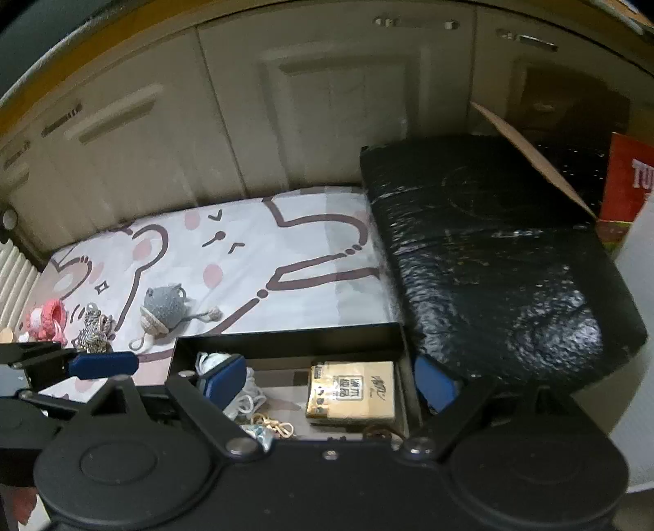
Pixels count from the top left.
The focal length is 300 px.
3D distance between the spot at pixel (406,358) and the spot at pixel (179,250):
359 millimeters
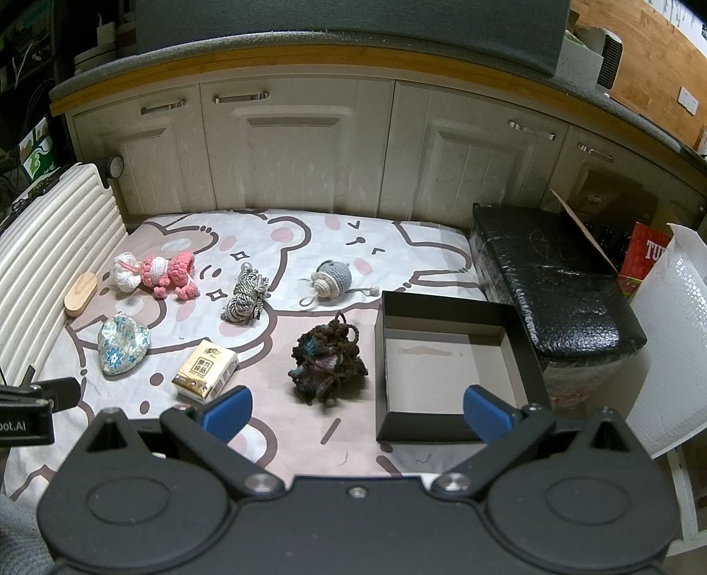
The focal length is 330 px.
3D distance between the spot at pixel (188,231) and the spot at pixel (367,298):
402 millimeters
